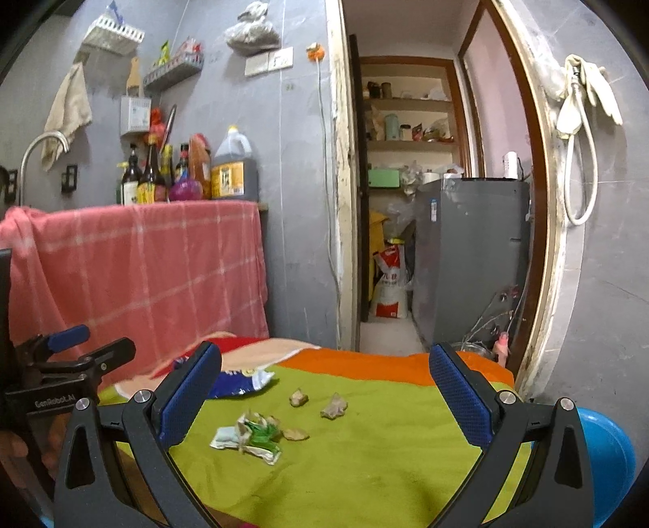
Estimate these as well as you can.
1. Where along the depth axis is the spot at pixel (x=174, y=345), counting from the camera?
Around 0.362 meters
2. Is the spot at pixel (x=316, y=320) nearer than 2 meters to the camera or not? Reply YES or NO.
YES
